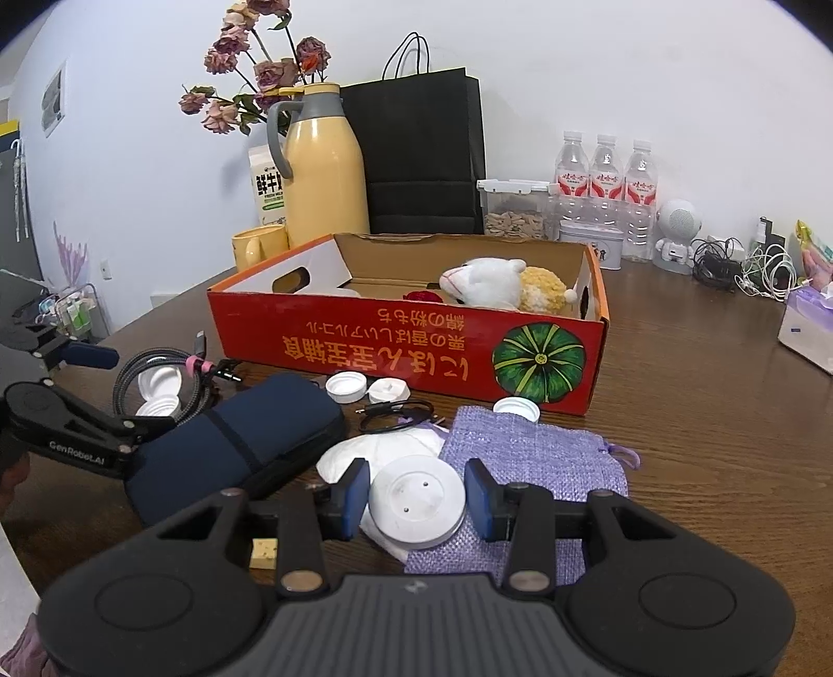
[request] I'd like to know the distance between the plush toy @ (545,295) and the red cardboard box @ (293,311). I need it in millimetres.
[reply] around 215 millimetres
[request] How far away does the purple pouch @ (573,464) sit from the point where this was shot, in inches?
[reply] around 7.1 inches
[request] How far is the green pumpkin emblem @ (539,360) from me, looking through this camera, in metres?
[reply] around 0.234 metres
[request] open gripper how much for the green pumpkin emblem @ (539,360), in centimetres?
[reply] around 5.8 centimetres
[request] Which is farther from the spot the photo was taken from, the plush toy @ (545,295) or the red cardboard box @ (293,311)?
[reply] the plush toy
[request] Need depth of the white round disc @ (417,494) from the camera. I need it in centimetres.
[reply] around 13.3 centimetres
